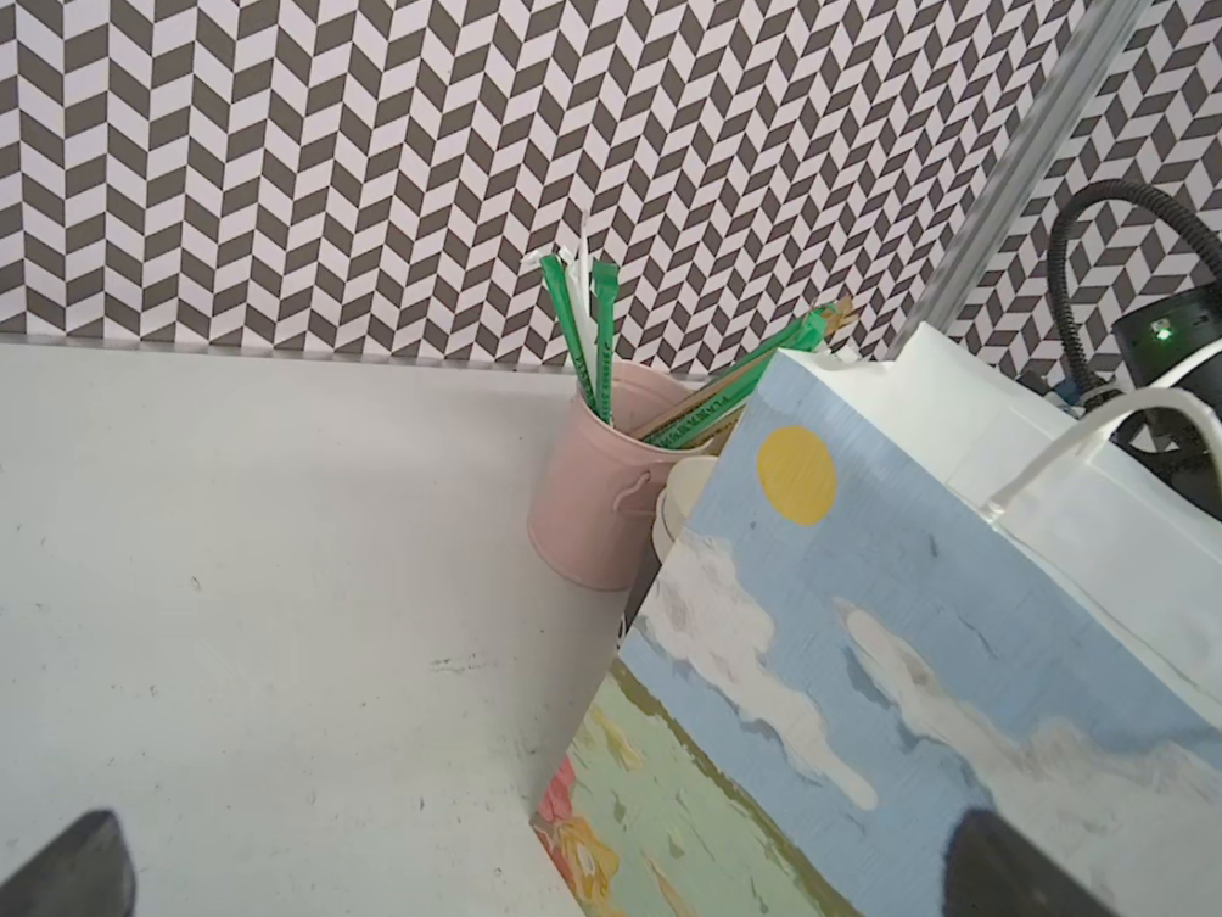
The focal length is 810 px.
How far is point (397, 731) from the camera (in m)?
0.42
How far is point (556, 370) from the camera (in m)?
0.78
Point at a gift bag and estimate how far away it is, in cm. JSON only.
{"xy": [864, 680], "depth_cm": 25.6}
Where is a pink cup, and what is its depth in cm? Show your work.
Pixel: (605, 473)
Edge pixels: (569, 579), (656, 370)
Apparent size = sqrt((656 - 569)^2 + (579 - 370)^2) = 226 px
Actual size ≈ 15.5 cm
Distance from the camera = focal length * actual size / apparent size = 810 * 15.5 / 226 = 55.6 cm
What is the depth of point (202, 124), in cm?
57.1
